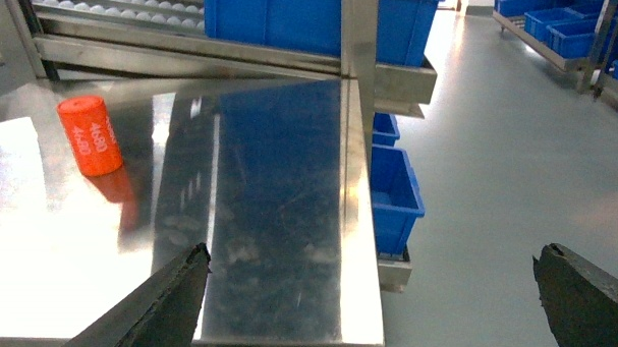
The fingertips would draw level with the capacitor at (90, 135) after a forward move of 32 centimeters.
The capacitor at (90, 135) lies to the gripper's left.
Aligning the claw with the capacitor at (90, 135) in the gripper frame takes 28 centimeters left and 13 centimeters down.
